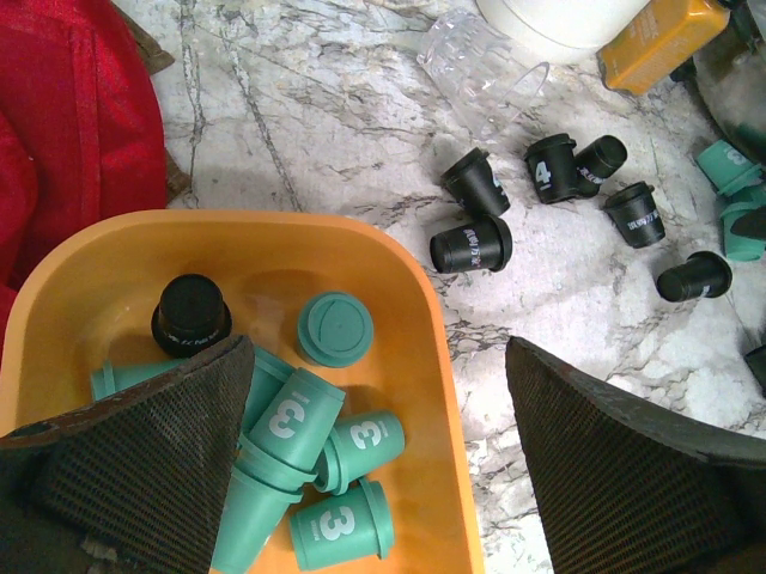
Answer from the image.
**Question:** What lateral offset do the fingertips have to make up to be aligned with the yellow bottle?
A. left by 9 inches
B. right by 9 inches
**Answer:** B

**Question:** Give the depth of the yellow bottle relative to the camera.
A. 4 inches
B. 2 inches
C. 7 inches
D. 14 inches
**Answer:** D

